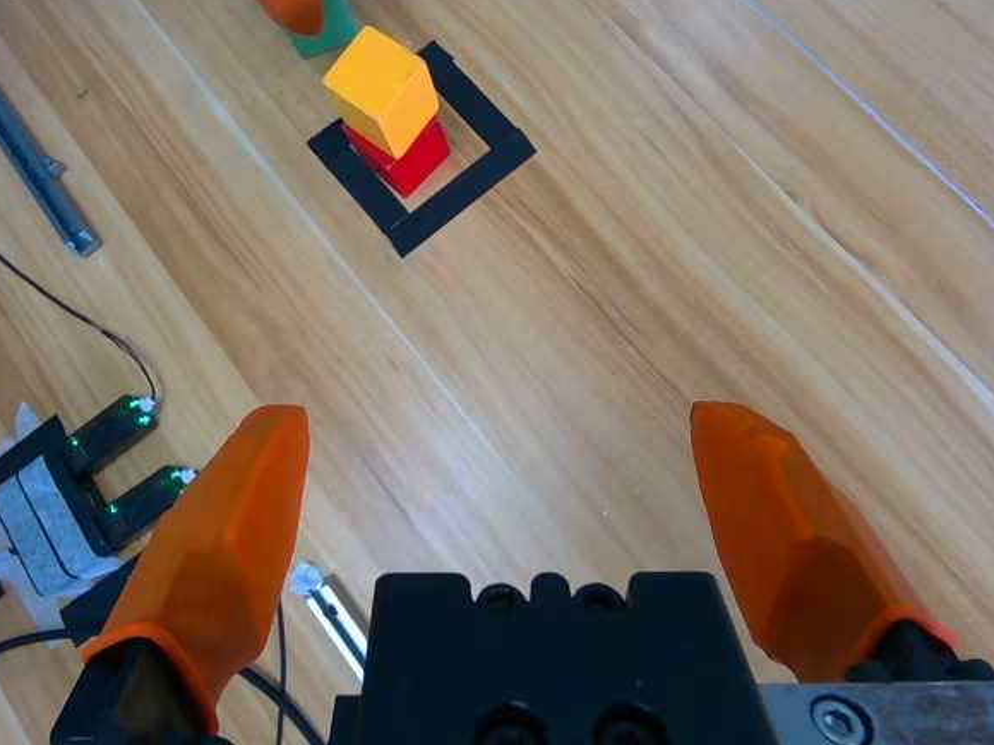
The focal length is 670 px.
Of the two, the matte yellow cube at (381, 84) and the red cube at (408, 170), which one is farther back? Tell me briefly.
I'd go with the red cube.
Would the matte yellow cube at (381, 84) make it through a 90 millimetres-wide passage? (Y/N)
Y
Roughly how far is the red cube at (408, 170) from the matte yellow cube at (381, 84) in the actual scene? Tell me briefly.
60 millimetres
